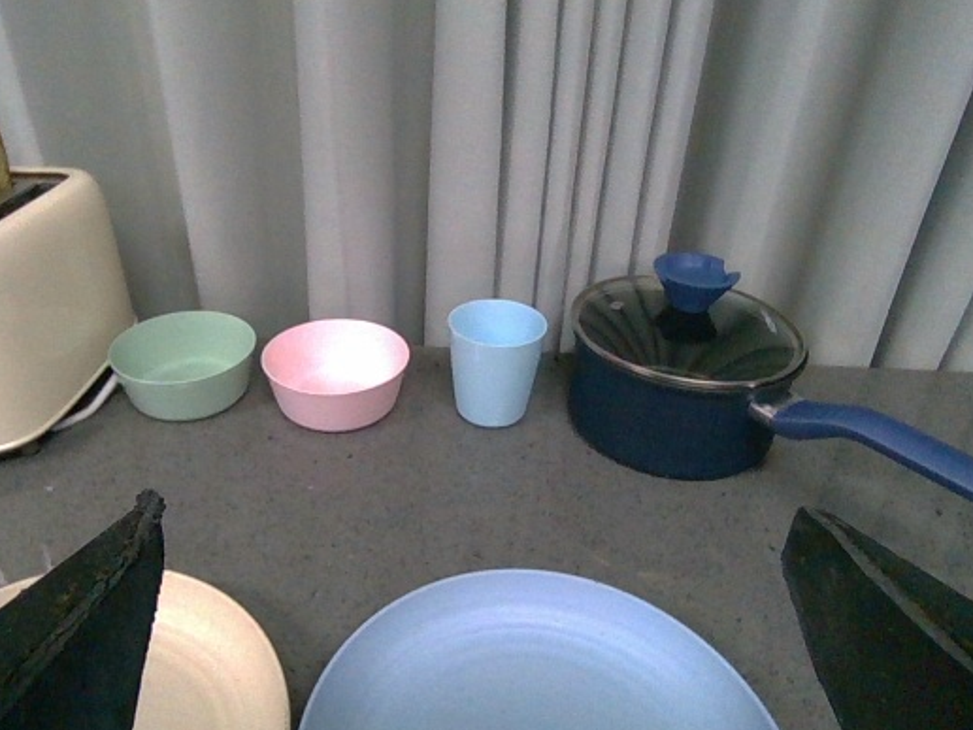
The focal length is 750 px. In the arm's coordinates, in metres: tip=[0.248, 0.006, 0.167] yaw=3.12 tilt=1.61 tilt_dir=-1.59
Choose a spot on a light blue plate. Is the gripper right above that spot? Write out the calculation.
Light blue plate: pixel (547, 700)
Going straight down, the gripper lands: below the picture
Offset right in the picture ≈ 0.056 m
Offset up in the picture ≈ 0.177 m
Picture right, in the arm's axes = (cos(yaw), sin(yaw)) = (cos(3.12), sin(3.12)) = (-1.000, 0.022)
Picture up, in the arm's axes = (-sin(yaw), cos(yaw)) = (-0.022, -1.000)
Move = offset right × picture right + offset up × picture up = 0.056 × (-1.000, 0.022) + 0.177 × (-0.022, -1.000) = (-0.060, -0.176) m
Target = tip + move = (0.248, 0.006) + (-0.060, -0.176) = (0.188, -0.170) m
Distance to move = √((-0.060)² + (-0.176)²) = 0.186 m
Lined up (within 0.02 m)? 0.186 ≥ 0.02, so no
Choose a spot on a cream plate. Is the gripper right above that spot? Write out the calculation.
Cream plate: pixel (208, 693)
Going straight down, the gripper lands: below the picture
Offset right in the picture ≈ -0.116 m
Offset up in the picture ≈ 0.177 m
Picture right, in the arm's axes = (cos(yaw), sin(yaw)) = (cos(3.12), sin(3.12)) = (-1.000, 0.022)
Picture up, in the arm's axes = (-sin(yaw), cos(yaw)) = (-0.022, -1.000)
Move = offset right × picture right + offset up × picture up = -0.116 × (-1.000, 0.022) + 0.177 × (-0.022, -1.000) = (0.112, -0.180) m
Target = tip + move = (0.248, 0.006) + (0.112, -0.180) = (0.360, -0.174) m
Distance to move = √(0.112² + (-0.180)²) = 0.212 m
Lined up (within 0.02 m)? 0.212 ≥ 0.02, so no
